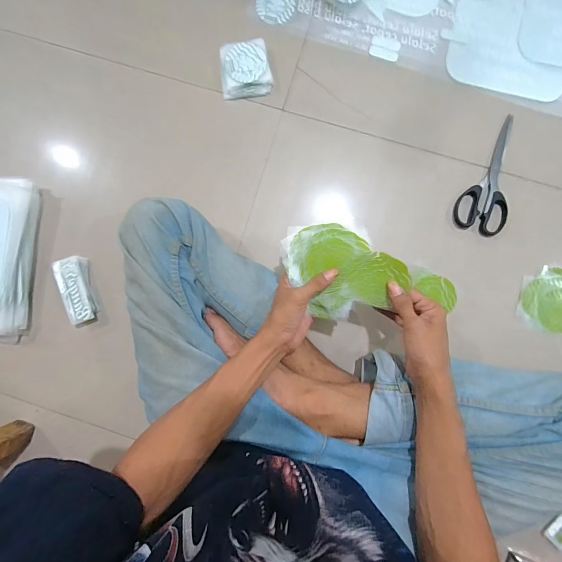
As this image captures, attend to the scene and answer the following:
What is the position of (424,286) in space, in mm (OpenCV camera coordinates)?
(232, 9, 508)

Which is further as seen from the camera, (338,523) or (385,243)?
(385,243)

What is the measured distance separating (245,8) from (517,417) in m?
0.77

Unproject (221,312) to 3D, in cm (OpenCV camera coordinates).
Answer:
(-8.5, 4.4, 44.4)

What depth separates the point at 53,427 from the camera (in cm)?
52.5

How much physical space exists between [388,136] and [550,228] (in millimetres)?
299

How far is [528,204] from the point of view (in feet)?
1.65

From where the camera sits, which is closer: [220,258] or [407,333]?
[407,333]

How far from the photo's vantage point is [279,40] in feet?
1.84

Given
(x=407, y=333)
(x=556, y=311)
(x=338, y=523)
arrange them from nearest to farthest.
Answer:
1. (x=338, y=523)
2. (x=407, y=333)
3. (x=556, y=311)

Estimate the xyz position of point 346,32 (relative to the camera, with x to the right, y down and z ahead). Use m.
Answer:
(0.115, -0.438, 0.554)

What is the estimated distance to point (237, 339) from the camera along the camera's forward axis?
0.44 m

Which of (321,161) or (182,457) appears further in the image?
(321,161)

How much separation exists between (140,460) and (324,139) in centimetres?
53.1

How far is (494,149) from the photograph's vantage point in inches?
20.69

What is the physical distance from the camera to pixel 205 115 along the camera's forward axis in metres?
0.61

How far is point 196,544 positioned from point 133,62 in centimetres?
71.4

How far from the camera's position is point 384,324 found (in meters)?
0.50

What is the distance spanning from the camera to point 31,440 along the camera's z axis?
0.51 metres

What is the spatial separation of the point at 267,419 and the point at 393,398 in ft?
0.53

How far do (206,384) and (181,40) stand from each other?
613 millimetres

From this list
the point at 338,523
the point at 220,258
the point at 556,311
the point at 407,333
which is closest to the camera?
the point at 338,523

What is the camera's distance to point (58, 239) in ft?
1.77
